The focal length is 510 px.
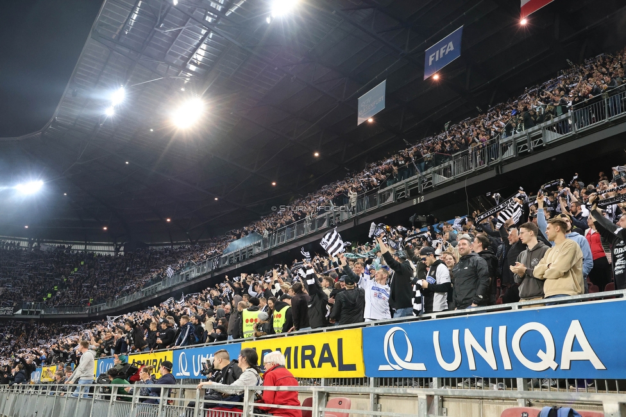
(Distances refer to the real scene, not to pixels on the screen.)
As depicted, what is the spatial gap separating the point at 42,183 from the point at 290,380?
40521 mm

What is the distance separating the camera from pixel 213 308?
16906 mm

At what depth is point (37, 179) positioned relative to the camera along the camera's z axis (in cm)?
3984

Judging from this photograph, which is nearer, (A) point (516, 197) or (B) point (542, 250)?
(B) point (542, 250)

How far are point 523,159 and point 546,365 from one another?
12.7 m

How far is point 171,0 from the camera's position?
1964 cm

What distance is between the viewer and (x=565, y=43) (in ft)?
67.1

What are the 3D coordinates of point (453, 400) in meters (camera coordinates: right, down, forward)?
(1.55, 2.12, 5.64)

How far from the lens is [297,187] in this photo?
120 feet

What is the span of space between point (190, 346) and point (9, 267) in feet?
137

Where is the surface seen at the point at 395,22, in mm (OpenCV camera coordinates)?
(3283, -7396, 20391)

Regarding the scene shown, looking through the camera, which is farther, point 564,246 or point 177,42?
point 177,42

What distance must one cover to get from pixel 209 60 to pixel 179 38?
1.79 metres

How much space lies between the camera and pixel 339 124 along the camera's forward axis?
93.5ft

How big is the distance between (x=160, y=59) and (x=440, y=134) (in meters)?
13.5

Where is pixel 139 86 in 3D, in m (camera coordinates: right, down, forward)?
(-8.55, -6.02, 25.23)

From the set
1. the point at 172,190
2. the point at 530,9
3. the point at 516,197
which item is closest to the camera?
the point at 516,197

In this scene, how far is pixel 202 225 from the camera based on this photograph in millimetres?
47250

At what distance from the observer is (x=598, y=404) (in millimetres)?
4164

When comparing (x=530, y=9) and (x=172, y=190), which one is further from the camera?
(x=172, y=190)

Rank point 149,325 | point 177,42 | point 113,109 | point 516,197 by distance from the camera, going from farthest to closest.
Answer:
point 113,109 > point 177,42 > point 149,325 > point 516,197

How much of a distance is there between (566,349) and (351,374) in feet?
11.2

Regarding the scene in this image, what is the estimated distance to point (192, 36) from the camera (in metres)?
21.8
